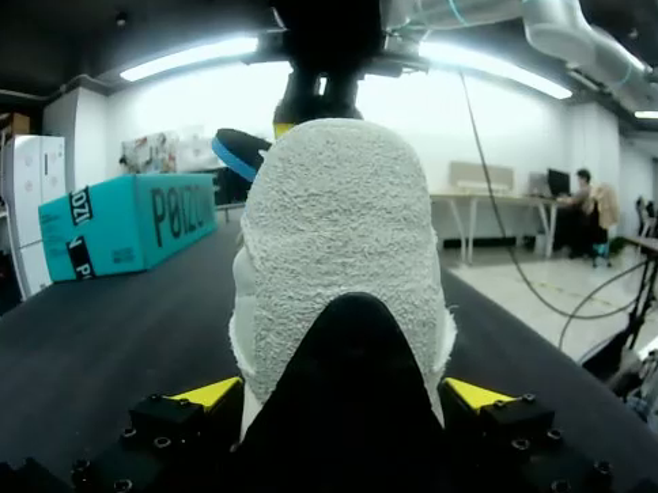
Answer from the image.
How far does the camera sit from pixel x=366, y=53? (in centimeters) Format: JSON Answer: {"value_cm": 15.7}
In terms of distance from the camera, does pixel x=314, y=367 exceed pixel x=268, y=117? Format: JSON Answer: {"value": false}
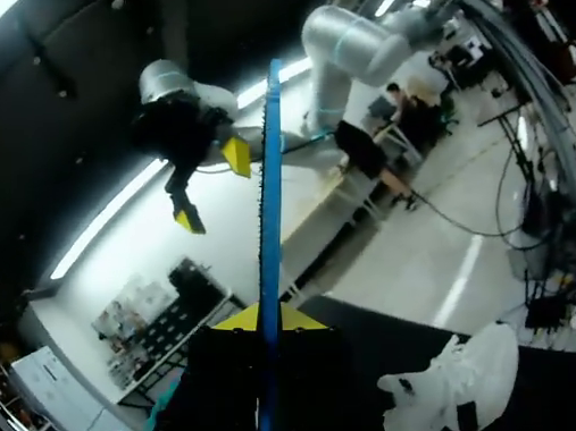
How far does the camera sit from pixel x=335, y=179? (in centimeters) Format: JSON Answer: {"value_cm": 320.8}
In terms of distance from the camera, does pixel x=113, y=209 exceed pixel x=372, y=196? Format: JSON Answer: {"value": false}
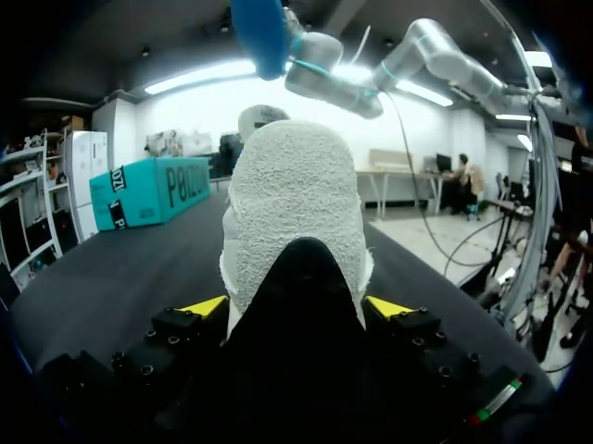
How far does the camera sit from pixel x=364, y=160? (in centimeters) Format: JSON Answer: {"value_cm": 321.5}
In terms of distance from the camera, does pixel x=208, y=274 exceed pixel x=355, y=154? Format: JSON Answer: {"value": false}
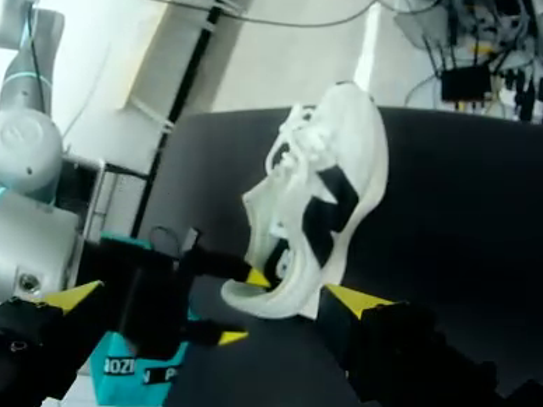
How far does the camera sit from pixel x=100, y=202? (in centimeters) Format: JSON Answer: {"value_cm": 274.3}
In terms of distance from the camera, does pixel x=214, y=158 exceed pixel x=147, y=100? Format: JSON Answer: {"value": false}
